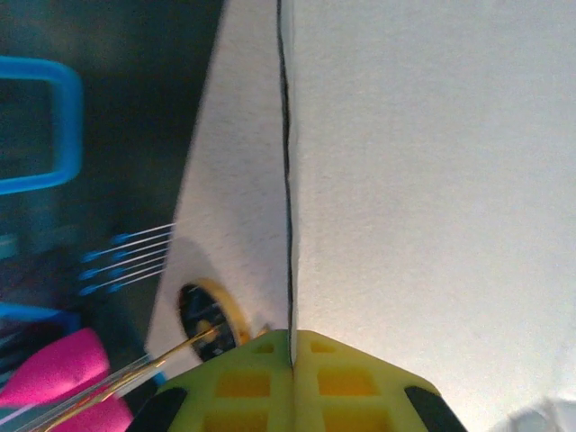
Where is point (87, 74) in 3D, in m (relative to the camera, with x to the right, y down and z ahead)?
(-0.183, -0.132, 0.316)

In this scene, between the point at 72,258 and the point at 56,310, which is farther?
the point at 56,310

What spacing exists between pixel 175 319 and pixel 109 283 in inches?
5.62

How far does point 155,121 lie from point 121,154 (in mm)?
53

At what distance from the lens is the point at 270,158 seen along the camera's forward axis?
1.256 ft

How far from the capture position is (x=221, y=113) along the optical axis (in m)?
0.413

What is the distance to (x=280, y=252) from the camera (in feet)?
1.348

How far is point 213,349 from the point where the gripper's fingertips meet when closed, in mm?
480

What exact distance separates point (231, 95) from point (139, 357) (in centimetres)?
63.6

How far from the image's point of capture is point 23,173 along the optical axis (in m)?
0.335

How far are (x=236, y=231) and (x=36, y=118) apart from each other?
237mm

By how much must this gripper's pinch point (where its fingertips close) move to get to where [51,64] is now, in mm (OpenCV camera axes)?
(-200, -165, 199)

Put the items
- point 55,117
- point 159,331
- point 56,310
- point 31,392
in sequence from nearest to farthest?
1. point 55,117
2. point 31,392
3. point 56,310
4. point 159,331

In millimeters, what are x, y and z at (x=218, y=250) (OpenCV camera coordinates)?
(-99, 43, 490)

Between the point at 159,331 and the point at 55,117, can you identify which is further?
the point at 159,331

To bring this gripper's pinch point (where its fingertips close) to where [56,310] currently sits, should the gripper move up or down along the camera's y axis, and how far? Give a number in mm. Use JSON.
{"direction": "down", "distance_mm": 92}

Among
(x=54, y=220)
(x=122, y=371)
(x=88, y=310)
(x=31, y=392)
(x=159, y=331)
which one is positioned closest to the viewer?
(x=54, y=220)

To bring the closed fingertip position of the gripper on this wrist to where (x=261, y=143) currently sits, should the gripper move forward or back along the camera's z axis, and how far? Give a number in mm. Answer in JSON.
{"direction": "forward", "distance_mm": 292}

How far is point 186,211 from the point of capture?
0.515 metres

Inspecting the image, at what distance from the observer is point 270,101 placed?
36.2 cm

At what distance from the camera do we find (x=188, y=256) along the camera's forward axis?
544 mm

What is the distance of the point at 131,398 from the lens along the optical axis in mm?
743

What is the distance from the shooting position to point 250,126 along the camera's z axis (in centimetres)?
38.9

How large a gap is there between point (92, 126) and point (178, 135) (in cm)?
10.5

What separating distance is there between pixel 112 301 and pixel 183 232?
17.3cm

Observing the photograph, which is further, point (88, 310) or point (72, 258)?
point (88, 310)

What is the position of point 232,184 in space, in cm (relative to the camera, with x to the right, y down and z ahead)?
(-7.0, -4.4, 43.3)
